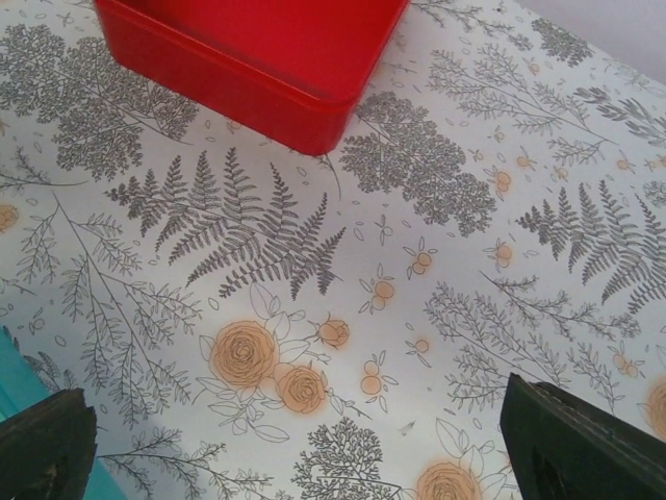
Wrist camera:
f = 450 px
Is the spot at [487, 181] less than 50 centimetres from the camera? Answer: Yes.
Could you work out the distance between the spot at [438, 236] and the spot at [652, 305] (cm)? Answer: Roughly 16.6 centimetres in a straight line.
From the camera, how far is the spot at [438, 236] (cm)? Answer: It's 31.9 centimetres away.
